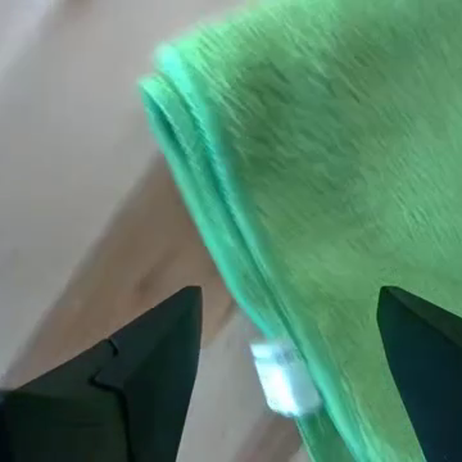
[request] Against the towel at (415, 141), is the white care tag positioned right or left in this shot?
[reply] left
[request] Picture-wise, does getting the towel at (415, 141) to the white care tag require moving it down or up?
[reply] down
